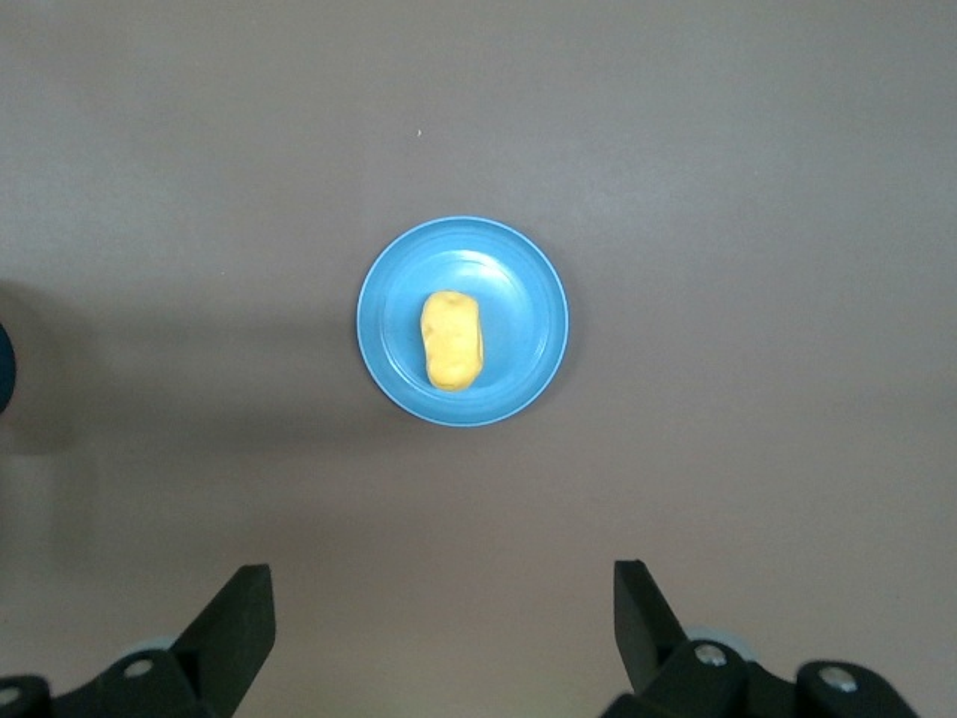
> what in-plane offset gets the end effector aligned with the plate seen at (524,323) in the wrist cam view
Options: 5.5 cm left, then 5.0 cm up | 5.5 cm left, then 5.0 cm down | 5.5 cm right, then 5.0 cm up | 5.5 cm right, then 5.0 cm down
5.5 cm right, then 5.0 cm up
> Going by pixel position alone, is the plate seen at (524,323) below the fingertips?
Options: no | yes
no
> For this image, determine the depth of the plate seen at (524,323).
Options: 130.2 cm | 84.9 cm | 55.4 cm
55.4 cm
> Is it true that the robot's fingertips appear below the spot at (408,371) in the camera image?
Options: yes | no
yes
